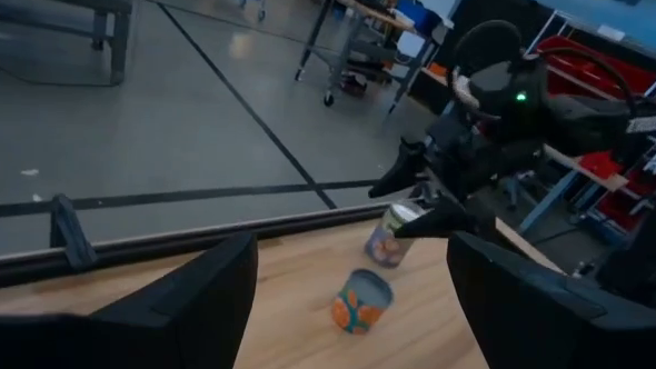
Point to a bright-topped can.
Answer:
[388,233]

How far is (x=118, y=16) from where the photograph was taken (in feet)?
7.705

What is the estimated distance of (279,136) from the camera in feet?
9.446

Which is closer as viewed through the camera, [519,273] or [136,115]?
[519,273]

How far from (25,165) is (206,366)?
2004 millimetres

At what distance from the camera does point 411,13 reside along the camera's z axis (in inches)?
151.47

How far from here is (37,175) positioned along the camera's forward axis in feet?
5.111

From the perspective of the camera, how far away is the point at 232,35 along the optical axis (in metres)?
4.610

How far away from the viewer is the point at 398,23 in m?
3.602

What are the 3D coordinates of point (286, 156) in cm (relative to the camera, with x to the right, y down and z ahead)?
(-30.7, -20.8, 265.0)

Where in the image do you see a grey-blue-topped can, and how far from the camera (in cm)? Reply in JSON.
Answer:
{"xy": [364, 303], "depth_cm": 44.3}

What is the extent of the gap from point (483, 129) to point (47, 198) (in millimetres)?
1723

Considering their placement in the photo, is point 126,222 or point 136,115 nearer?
point 126,222

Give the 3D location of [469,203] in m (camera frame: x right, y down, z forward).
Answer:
(0.154, 0.021, 0.391)

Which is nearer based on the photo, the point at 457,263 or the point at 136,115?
the point at 457,263

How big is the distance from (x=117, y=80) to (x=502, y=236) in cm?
264.8

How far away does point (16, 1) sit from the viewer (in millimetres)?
2398

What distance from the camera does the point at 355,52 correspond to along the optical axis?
13.723 feet

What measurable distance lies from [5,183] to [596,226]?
4.661 meters
